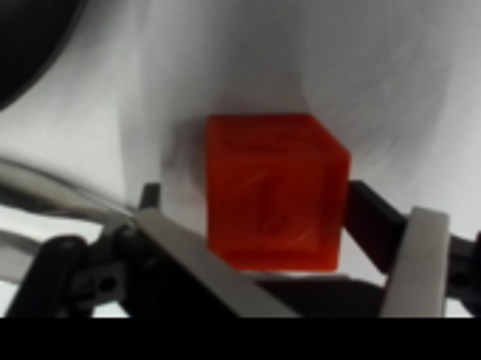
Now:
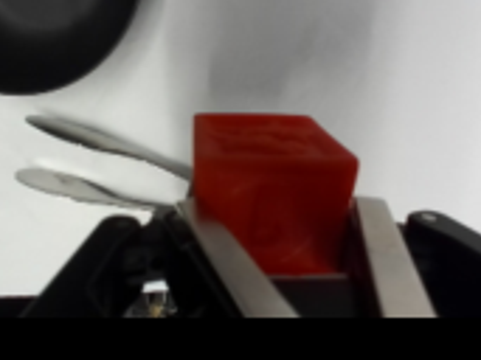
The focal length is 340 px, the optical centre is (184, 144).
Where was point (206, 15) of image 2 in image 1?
[222, 3]
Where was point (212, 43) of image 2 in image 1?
[228, 50]
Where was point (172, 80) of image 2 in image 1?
[163, 105]
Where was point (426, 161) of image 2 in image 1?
out of view
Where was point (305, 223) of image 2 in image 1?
moved
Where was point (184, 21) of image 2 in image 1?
[184, 11]
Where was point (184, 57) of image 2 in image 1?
[182, 71]
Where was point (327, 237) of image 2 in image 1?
moved
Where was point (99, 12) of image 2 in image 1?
out of view
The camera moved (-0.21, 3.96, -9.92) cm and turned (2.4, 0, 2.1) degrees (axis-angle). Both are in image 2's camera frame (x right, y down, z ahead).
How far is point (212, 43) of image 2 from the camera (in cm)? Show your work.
Same point in image 1: (228, 50)
Lens distortion: small
Without the rotation = (228, 50) rotated by (-2.4, 0, -2.1) degrees = (224, 64)
Parallax in y = 64 − 43 = 21 px
Pixels from centre = 64 − 144 = -80 px
Depth = (focal length × move down − pixels from centre × move ahead) ÷ parallax = (340 × 3.96 − (-80) × (-9.92)) ÷ 21 = (1346.4 − 793.6) ÷ 21 = 552.8 ÷ 21 = 26.3 cm
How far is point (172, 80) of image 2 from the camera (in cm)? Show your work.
Same point in image 1: (163, 105)
Lens distortion: small
Without the rotation = (163, 105) rotated by (-2.4, 0, -2.1) degrees = (162, 120)
Parallax in y = 120 − 80 = 40 px
Pixels from centre = 120 − 144 = -24 px
Depth = (focal length × move down − pixels from centre × move ahead) ÷ parallax = (340 × 3.96 − (-24) × (-9.92)) ÷ 40 = (1346.4 − 238.08) ÷ 40 = 1108.32 ÷ 40 = 27.7 cm
